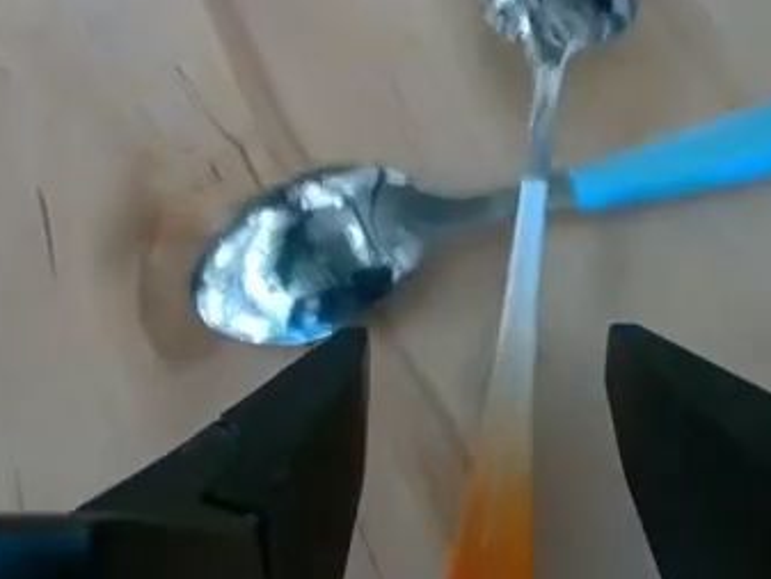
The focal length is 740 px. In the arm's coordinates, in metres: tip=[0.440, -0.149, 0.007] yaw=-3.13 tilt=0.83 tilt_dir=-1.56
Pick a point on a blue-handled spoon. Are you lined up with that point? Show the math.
Blue-handled spoon: pixel (767, 136)
Going straight down, the gripper lands at: (492, 380)
Offset right in the image ≈ 0.049 m
Offset up in the image ≈ 0.041 m
Image right, in the arm's axes = (cos(yaw), sin(yaw)) = (cos(-3.13), sin(-3.13)) = (-1.000, -0.012)
Image up, in the arm's axes = (-sin(yaw), cos(yaw)) = (0.012, -1.000)
Move = offset right × image right + offset up × image up = 0.049 × (-1.000, -0.012) + 0.041 × (0.012, -1.000) = (-0.049, -0.042) m
Target = tip + move = (0.440, -0.149) + (-0.049, -0.042) = (0.391, -0.191) m
Length of the move = √((-0.049)² + (-0.042)²) = 0.065 m
Lined up (within 0.02 m)? 0.065 ≥ 0.02, so no
